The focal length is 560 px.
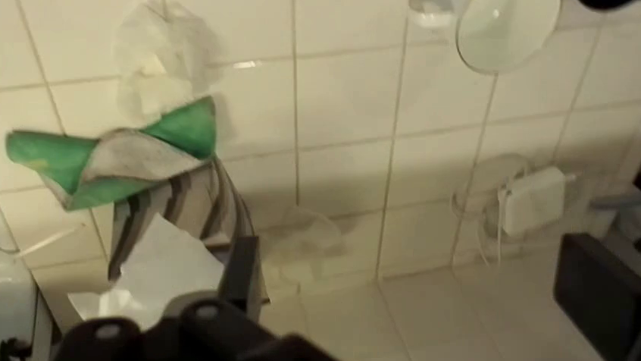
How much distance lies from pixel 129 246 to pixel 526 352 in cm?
48.0

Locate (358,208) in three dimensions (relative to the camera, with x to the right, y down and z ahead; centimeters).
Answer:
(4.5, 3.3, 66.4)

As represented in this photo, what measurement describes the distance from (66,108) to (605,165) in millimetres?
640

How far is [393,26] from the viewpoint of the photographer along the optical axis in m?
0.523

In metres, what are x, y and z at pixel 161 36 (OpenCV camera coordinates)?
(-0.131, -0.119, 0.458)

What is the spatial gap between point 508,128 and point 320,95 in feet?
0.772

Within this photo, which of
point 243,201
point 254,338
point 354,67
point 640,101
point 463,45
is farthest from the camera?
point 640,101

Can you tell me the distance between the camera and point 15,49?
0.444 meters

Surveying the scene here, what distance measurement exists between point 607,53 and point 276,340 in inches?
24.63

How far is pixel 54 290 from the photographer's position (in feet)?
2.035

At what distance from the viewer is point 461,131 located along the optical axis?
0.630m

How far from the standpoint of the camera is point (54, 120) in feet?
1.614

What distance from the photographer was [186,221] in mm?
496

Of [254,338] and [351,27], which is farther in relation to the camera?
[351,27]

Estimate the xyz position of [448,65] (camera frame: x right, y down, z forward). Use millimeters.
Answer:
(130, -117, 569)

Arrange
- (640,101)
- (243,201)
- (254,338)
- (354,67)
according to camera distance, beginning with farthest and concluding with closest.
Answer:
1. (640,101)
2. (243,201)
3. (354,67)
4. (254,338)

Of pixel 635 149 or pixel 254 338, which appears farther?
pixel 635 149

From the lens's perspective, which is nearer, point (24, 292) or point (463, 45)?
point (463, 45)

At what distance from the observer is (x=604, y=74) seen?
629 millimetres

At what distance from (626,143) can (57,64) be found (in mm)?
657

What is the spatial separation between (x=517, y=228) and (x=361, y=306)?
0.745ft

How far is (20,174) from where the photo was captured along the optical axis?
520 millimetres

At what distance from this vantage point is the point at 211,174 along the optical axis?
55.0cm
